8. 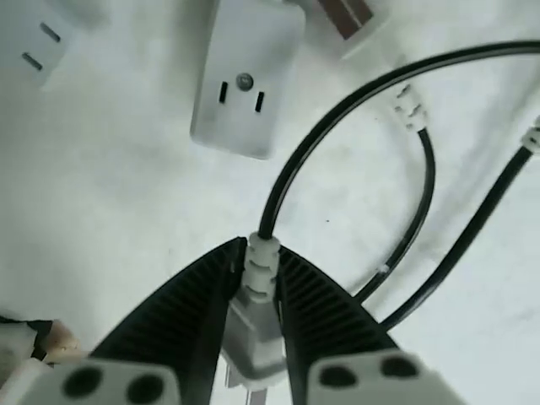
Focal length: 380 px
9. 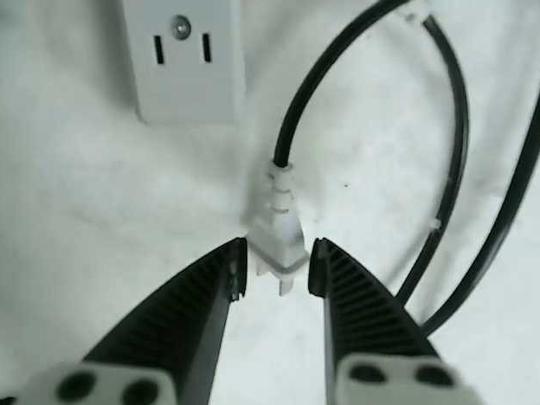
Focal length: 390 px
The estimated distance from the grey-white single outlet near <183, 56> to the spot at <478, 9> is 8.6 centimetres.
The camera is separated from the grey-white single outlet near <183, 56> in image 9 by 9.9 centimetres.
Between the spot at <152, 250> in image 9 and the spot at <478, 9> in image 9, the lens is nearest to the spot at <478, 9> in image 9.
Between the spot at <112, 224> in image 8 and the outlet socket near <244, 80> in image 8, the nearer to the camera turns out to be the outlet socket near <244, 80> in image 8.
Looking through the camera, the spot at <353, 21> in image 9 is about 10.3 centimetres away.
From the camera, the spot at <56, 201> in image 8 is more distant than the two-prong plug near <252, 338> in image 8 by 5.4 centimetres.
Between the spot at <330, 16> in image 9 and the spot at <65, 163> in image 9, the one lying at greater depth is the spot at <65, 163> in image 9.
